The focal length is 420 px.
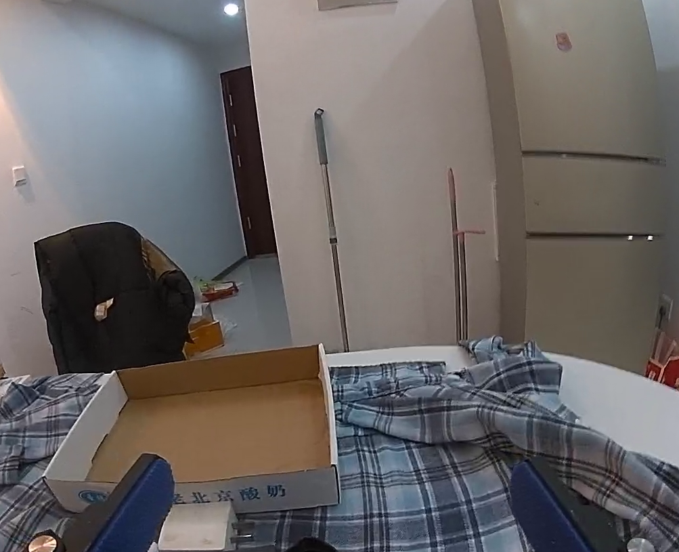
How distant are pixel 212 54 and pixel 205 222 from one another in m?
1.99

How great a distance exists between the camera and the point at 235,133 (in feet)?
14.11

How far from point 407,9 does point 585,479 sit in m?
1.74

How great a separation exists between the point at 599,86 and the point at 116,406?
1.38 metres

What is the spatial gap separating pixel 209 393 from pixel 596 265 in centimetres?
120.2

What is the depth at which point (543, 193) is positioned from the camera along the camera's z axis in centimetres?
111.9

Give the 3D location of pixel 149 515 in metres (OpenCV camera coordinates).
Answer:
(-0.046, 0.056, 0.080)

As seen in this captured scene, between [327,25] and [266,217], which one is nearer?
[327,25]

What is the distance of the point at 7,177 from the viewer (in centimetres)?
153.8

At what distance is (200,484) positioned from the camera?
0.795 feet

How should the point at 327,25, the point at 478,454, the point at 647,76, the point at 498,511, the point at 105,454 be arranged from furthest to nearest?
1. the point at 327,25
2. the point at 647,76
3. the point at 105,454
4. the point at 478,454
5. the point at 498,511

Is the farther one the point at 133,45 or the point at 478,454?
the point at 133,45

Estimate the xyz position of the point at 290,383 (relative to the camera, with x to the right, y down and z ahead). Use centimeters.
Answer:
(-5.2, 11.2, 42.6)

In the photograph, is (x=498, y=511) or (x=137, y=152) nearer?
(x=498, y=511)

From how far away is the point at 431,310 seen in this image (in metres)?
1.75

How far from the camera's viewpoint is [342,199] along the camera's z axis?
1.70 metres

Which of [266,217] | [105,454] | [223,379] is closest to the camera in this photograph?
[105,454]

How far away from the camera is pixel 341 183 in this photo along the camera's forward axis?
5.514 feet

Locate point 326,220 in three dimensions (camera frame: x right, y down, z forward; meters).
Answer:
(-0.053, -0.232, 1.726)

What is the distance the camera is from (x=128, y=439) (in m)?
0.35

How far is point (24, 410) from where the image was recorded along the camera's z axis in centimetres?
39.8

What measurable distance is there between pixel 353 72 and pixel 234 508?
5.393ft

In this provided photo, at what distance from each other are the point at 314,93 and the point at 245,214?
306.0 centimetres
